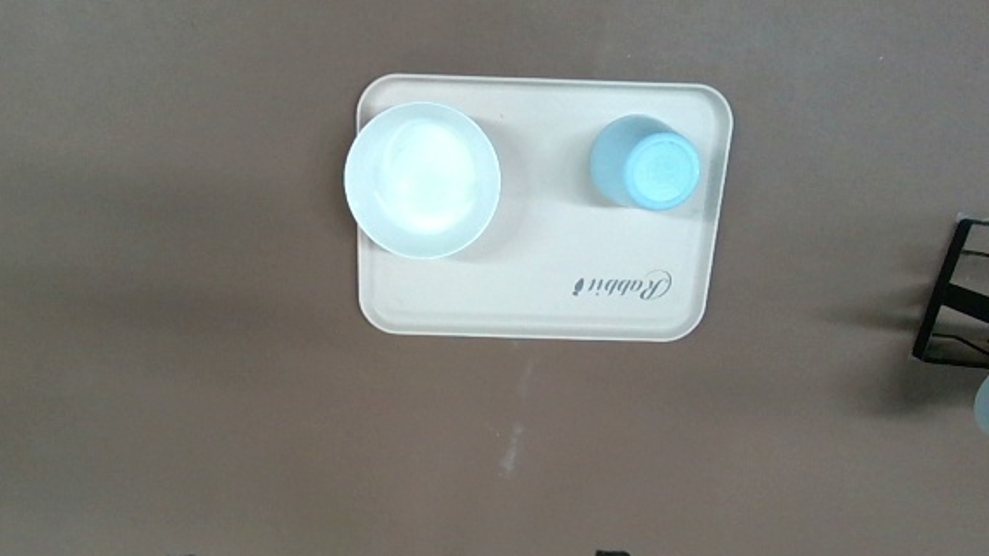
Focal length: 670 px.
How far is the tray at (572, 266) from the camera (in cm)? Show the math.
Physical size ≈ 22.2 cm
Opposite edges: (537, 336), (546, 79)
Apparent size = √((546 − 537)² + (336 − 79)²) = 257 px
Depth = focal length × physical size ÷ apparent size = 670 × 22.2 ÷ 257 = 57.9 cm
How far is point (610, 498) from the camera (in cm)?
66.4
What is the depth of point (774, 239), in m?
0.582
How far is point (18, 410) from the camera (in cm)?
64.2
